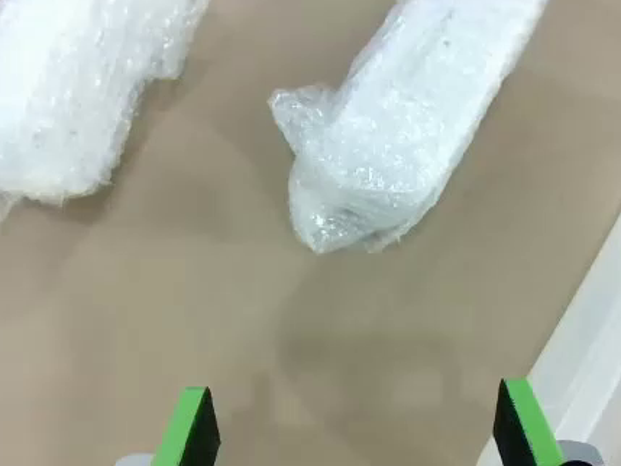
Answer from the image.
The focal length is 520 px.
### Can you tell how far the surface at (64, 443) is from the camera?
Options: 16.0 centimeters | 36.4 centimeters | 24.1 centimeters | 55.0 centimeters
24.1 centimeters

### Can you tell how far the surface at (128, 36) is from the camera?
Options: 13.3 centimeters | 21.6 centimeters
21.6 centimeters

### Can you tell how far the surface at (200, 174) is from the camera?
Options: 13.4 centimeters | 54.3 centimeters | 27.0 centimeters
27.0 centimeters

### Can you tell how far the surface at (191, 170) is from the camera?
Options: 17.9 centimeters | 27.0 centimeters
27.0 centimeters

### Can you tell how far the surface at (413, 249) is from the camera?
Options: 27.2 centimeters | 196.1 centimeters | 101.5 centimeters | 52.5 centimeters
27.2 centimeters

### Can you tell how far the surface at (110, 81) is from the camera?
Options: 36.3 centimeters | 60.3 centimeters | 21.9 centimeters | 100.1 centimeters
21.9 centimeters

